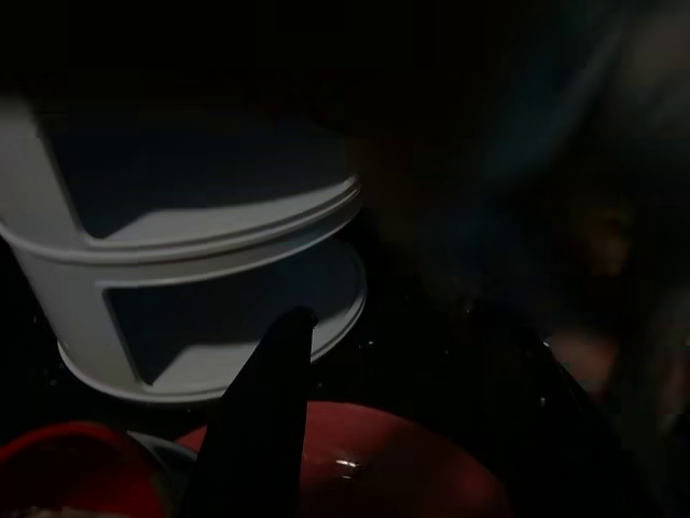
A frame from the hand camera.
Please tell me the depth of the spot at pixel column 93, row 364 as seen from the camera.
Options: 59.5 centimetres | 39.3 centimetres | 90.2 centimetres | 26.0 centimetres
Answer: 26.0 centimetres
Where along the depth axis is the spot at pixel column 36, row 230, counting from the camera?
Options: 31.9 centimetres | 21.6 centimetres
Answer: 21.6 centimetres
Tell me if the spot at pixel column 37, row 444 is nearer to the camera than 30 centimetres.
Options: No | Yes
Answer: Yes
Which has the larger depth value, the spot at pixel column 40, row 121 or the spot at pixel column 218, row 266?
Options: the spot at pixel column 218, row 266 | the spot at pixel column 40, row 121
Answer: the spot at pixel column 218, row 266
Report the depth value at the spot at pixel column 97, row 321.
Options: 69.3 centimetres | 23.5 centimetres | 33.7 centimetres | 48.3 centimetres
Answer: 23.5 centimetres
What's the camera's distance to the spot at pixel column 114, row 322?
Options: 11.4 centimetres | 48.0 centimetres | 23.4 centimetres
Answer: 23.4 centimetres
